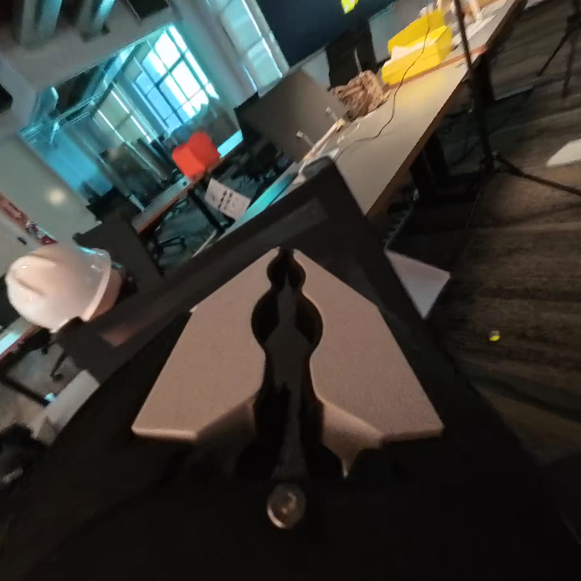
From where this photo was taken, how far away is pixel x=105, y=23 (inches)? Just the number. 190.2
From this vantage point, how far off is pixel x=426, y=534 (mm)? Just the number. 48
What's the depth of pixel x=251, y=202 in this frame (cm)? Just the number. 329.7
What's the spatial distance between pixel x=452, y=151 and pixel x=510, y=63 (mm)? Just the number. 1424
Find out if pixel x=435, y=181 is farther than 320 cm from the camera no
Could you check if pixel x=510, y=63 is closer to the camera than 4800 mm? yes
